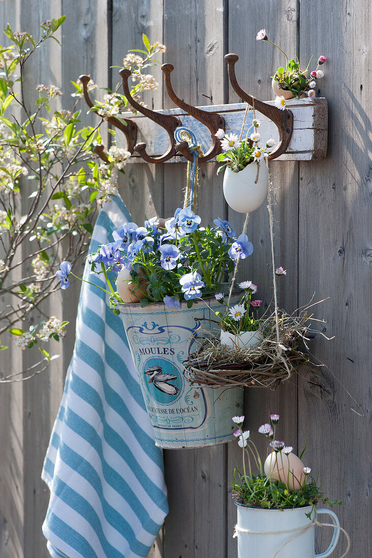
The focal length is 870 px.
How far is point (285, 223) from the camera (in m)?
1.017
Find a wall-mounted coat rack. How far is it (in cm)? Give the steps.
Position in the image: (206, 122)
Opposite edges: (88, 105), (327, 126)
Apparent span = sqrt((327 - 88)^2 + (126 - 105)^2) = 240 px
True span: about 28.2 cm
Depth = focal length * true span / apparent span = 870 * 28.2 / 240 = 102.2 cm
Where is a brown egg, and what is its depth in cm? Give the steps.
Position in the image: (285, 469)
Opposite edges: (267, 457), (303, 481)
Apparent span = sqrt((303 - 267)^2 + (481 - 457)^2) = 43 px
True span: about 4.3 cm
Depth = focal length * true span / apparent span = 870 * 4.3 / 43 = 87.0 cm
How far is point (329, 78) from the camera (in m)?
0.970
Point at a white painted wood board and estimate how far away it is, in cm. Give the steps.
Position in the image: (234, 119)
Opposite edges: (117, 136), (327, 126)
Apparent span = sqrt((327 - 117)^2 + (136 - 126)^2) = 210 px
True span: about 23.6 cm
Depth = focal length * true span / apparent span = 870 * 23.6 / 210 = 97.8 cm
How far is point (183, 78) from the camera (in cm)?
113.2
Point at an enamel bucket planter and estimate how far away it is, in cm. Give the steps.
Position in the image: (168, 378)
Opposite edges: (148, 304), (205, 445)
Apparent span = sqrt((205 - 148)^2 + (445 - 304)^2) = 152 px
True span: about 17.2 cm
Depth = focal length * true span / apparent span = 870 * 17.2 / 152 = 98.4 cm
